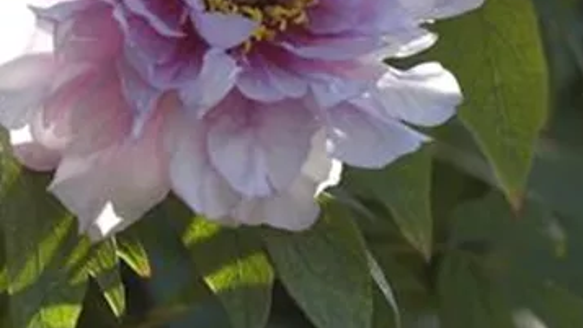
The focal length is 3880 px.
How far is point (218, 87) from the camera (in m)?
1.09
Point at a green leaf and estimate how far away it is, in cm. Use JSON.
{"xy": [498, 74], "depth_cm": 123.7}
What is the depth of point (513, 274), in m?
1.36
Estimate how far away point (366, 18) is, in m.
1.12
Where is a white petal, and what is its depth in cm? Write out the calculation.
Pixel: (113, 185)
Edges: (64, 204), (165, 164)
Size in pixels = √((165 − 64)² + (204 − 164)²) = 109 px
True size ≈ 3.1 cm
Depth = focal length × true size / size in pixels = 3880 × 3.1 / 109 = 110.3 cm
